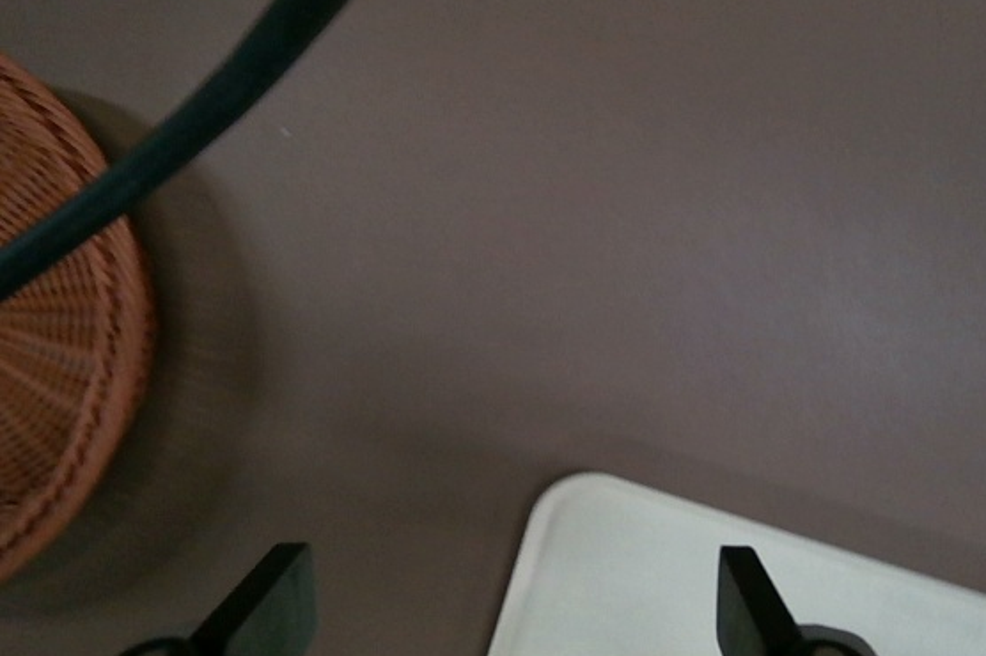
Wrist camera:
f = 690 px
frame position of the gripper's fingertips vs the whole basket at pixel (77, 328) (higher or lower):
lower
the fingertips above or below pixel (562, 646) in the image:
above
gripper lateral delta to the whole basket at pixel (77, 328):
248 millimeters left
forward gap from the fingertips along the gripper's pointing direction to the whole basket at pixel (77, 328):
204 millimeters
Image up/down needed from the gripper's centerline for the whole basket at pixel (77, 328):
up
